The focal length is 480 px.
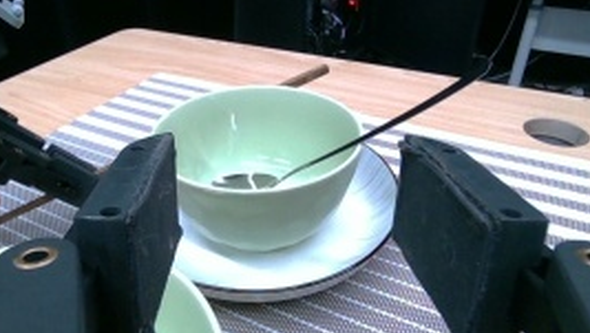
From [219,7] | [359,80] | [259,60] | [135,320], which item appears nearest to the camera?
[135,320]

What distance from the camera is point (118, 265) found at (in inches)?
2.80

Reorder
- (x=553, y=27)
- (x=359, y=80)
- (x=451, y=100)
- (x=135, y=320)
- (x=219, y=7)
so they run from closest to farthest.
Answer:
(x=135, y=320) < (x=451, y=100) < (x=359, y=80) < (x=219, y=7) < (x=553, y=27)

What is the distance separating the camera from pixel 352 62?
1.823ft

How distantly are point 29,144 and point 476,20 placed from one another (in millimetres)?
1541

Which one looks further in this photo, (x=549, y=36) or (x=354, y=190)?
(x=549, y=36)

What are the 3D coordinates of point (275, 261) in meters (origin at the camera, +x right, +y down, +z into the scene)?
(-0.012, 0.055, 0.282)

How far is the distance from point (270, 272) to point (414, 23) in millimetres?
1699

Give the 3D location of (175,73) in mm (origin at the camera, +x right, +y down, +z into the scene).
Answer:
(-135, -105, 531)

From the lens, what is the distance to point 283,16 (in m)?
1.581

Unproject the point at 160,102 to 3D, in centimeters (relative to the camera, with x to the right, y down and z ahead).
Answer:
(-13.5, -6.4, 46.9)

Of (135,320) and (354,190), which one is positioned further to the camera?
(354,190)

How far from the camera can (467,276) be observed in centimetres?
8.1

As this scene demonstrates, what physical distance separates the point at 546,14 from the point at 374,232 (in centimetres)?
165.1

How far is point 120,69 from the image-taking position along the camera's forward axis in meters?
0.539

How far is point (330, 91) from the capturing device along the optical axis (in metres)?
0.490

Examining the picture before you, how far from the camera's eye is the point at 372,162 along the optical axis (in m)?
0.326

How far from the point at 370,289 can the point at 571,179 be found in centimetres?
19.3

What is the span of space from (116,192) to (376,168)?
0.256 m

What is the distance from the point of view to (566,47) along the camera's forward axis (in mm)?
1662

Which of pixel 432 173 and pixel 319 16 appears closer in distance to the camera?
pixel 432 173

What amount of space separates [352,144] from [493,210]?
18.4cm

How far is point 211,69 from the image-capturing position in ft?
1.767
